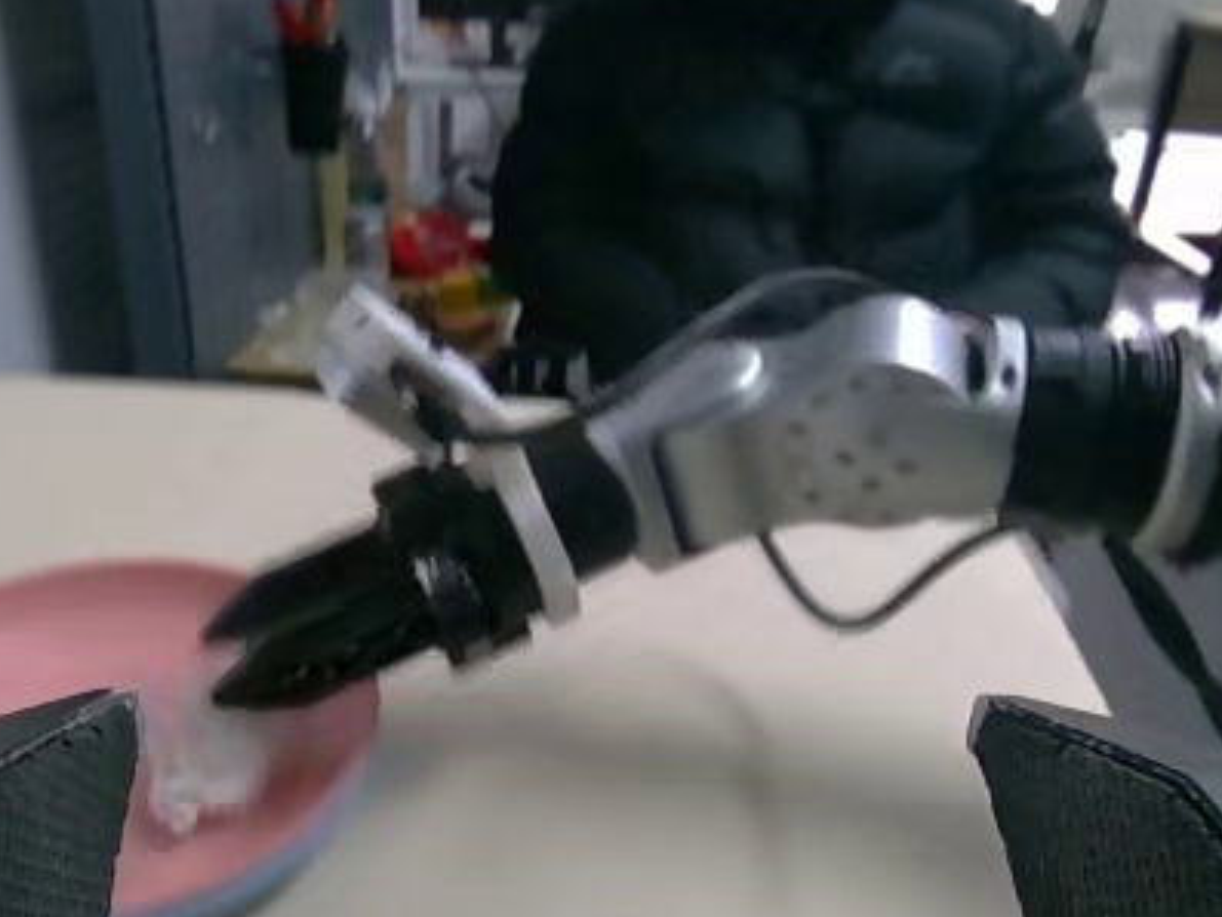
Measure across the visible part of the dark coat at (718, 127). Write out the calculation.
Actual span ≈ 47.3 cm
Edges: (506, 151), (1078, 88)
Span in pixels = √((1078 − 506)² + (151 − 88)²) = 575 px
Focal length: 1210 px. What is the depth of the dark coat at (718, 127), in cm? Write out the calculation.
Distance = focal length × actual span ÷ span in pixels = 1210 × 47.3 ÷ 575 = 99.5 cm
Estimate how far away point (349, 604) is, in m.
0.377
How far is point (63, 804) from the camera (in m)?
0.087
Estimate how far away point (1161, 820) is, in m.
0.078
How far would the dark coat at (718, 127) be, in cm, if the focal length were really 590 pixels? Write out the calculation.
Distance = focal length × actual span ÷ span in pixels = 590 × 47.3 ÷ 575 = 48.5 cm
